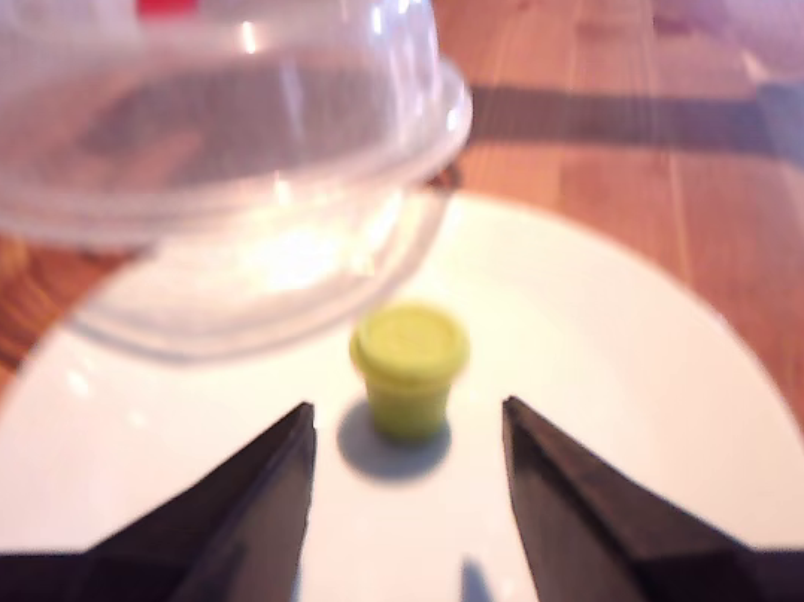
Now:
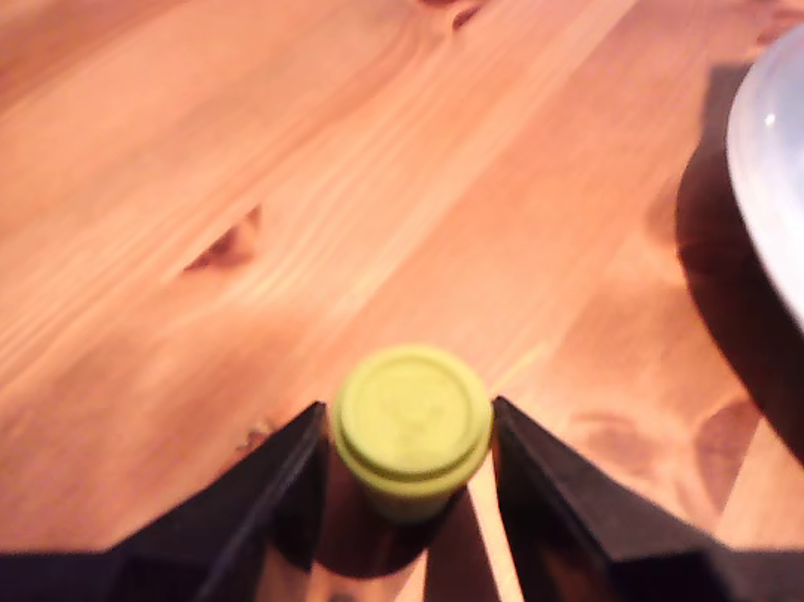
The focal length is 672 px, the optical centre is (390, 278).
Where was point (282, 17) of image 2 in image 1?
out of view
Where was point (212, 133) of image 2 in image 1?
out of view
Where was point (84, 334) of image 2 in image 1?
out of view
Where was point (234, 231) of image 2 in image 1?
out of view
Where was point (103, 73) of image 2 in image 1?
out of view
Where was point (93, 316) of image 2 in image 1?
out of view
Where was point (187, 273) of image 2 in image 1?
out of view
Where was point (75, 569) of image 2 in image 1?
on the gripper
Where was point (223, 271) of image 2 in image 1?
out of view
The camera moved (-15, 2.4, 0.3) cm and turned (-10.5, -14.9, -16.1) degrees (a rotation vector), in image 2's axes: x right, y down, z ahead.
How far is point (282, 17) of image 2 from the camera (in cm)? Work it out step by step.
In image 1: out of view, so can't triangulate
Depth by eye ≈ 26.5 cm
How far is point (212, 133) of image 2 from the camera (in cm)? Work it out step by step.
In image 1: out of view, so can't triangulate
Depth by eye ≈ 22.1 cm
